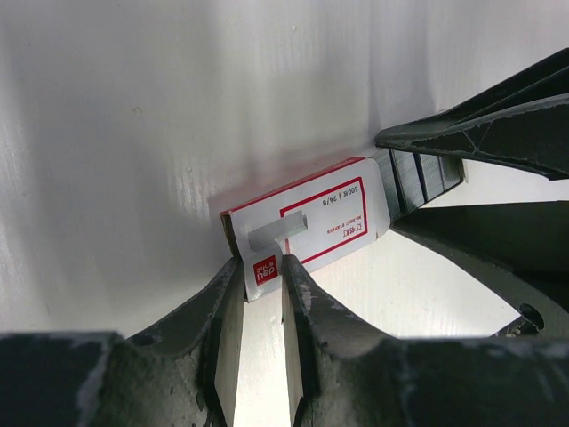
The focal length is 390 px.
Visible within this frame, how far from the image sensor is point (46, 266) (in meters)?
0.11

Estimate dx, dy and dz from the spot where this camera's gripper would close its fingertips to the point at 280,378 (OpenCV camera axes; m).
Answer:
(0.007, 0.057, 0.028)

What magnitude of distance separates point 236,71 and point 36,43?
59 millimetres

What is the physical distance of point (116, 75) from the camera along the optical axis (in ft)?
0.36

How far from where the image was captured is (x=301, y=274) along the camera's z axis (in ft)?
0.39

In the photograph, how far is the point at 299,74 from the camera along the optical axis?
14.5 cm

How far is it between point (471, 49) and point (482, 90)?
0.080 feet

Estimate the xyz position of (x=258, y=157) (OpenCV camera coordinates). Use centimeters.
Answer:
(-1.0, -2.1, 14.3)

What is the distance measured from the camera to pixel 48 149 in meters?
0.10

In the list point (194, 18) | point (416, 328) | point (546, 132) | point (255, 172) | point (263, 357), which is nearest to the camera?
point (546, 132)

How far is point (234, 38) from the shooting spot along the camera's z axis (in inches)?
5.01

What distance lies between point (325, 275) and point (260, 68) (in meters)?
0.10

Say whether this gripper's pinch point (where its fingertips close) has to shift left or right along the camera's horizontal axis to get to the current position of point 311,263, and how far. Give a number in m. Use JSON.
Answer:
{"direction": "right", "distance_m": 0.020}

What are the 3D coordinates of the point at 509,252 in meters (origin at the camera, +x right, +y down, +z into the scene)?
(0.076, 0.013, 0.133)

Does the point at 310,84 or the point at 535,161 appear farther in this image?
the point at 310,84

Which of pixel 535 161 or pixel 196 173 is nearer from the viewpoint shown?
pixel 535 161

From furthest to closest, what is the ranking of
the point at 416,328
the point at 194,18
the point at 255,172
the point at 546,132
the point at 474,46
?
the point at 416,328, the point at 474,46, the point at 255,172, the point at 194,18, the point at 546,132

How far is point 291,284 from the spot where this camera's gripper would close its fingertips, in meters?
0.04

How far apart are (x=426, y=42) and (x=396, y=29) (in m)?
0.02

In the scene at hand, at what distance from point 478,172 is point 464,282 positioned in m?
0.07

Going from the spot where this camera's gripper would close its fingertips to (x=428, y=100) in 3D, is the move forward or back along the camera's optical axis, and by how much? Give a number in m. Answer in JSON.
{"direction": "forward", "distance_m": 0.041}

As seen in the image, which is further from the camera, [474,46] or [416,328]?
[416,328]

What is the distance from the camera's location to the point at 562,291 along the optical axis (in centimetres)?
11.2

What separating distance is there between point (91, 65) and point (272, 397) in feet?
0.51

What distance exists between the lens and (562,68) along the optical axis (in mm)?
140

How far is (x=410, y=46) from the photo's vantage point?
17.4 cm

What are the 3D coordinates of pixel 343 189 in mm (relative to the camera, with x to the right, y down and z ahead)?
(24, -10, 157)
